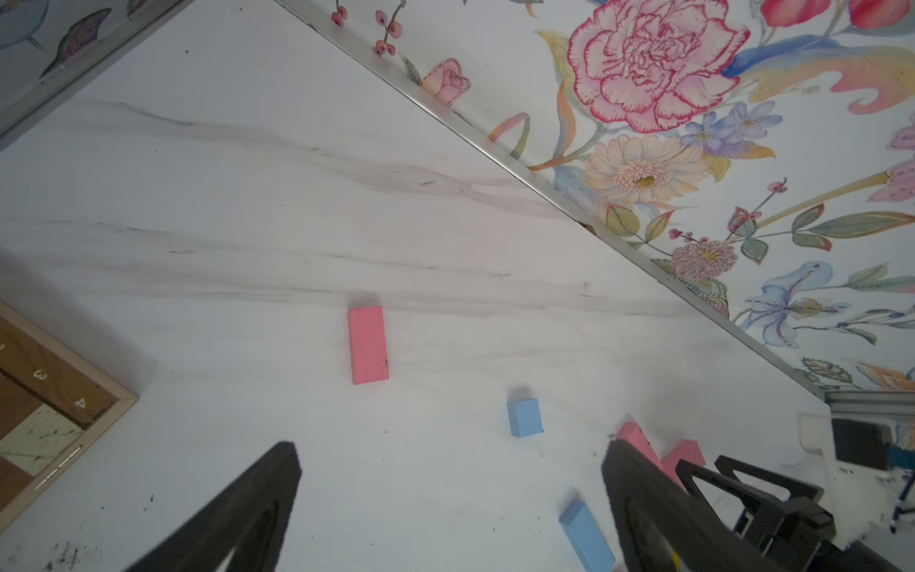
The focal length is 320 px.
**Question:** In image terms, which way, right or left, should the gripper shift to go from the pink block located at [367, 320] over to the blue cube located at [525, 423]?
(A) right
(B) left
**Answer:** A

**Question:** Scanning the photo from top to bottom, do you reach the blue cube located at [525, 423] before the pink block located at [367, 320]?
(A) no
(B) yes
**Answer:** A

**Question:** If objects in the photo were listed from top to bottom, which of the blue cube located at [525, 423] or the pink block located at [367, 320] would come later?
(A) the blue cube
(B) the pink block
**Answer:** A

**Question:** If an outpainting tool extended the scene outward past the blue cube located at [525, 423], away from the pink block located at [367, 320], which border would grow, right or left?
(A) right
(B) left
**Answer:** A

